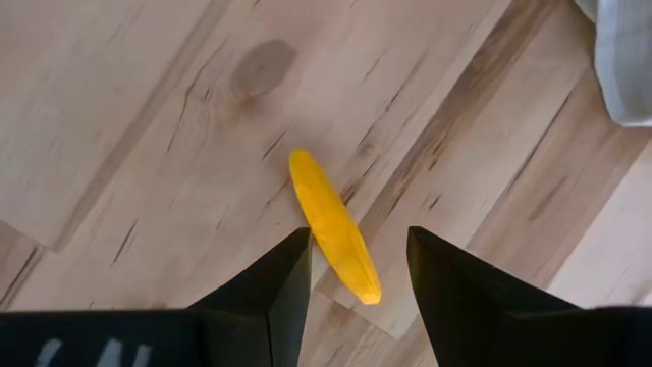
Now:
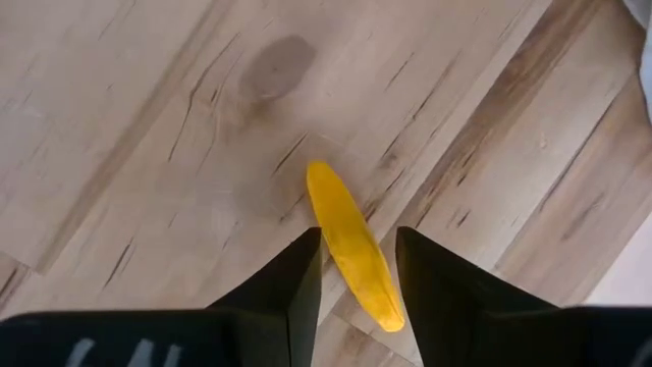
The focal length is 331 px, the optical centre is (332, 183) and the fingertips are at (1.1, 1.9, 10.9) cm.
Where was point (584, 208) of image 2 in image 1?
[549, 190]
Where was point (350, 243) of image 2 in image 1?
[329, 223]
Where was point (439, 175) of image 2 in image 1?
[412, 161]
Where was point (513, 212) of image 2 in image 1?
[483, 195]
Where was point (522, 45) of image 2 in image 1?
[485, 41]
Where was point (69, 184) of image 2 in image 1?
[81, 172]
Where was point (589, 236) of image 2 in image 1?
[555, 215]
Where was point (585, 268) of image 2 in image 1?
[553, 246]
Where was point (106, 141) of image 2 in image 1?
[113, 135]
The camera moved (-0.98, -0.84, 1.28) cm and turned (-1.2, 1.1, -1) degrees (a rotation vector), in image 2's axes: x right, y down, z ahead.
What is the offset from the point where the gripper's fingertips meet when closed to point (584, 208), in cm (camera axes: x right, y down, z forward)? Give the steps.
Match in image 1: (549, 190)
Lens distortion: small
Without the rotation = (549, 190) rotated by (1.2, -1.1, 1) degrees = (540, 187)
Shift in x = 540 - 584 = -44 px
Pixels from centre = 540 - 332 = 208 px
Depth = (focal length × move right - pixels from centre × move ahead) / shift = (331 × (-0.98) - 208 × 1.28) / (-44) = (-324.38 - 266.24) / (-44) = -590.62 / (-44) = 13.4 cm
Right of the camera = (x - centre x) × depth / focal length = (584 - 332) × 13.4 / 331 = 10.2 cm
Down from the camera = (y - centre y) × depth / focal length = (208 - 183) × 13.4 / 331 = 1.0 cm
Offset = (right, down, depth) - fingertips = (10.2, 1.0, 13.4) - (1.1, 1.9, 10.9) = (9.1, -0.9, 2.5) cm
Between the fingers? no
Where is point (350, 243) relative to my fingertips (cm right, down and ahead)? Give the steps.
Match in image 1: (329, 223)
Lens distortion: small
Without the rotation = (329, 223) rotated by (1.2, -1.1, 1) degrees = (322, 216)
Shift in x = 322 - 350 = -28 px
Pixels from centre = 322 - 332 = -10 px
Depth = (focal length × move right - pixels from centre × move ahead) / shift = (331 × (-0.98) - (-10) × 1.28) / (-28) = (-324.38 - (-12.8)) / (-28) = -311.58 / (-28) = 11.1 cm
Right of the camera = (x - centre x) × depth / focal length = (350 - 332) × 11.1 / 331 = 0.6 cm
Down from the camera = (y - centre y) × depth / focal length = (243 - 183) × 11.1 / 331 = 2.0 cm
Offset = (right, down, depth) - fingertips = (0.6, 2.0, 11.1) - (1.1, 1.9, 10.9) = (-0.5, 0.1, 0.2) cm
Between the fingers? yes
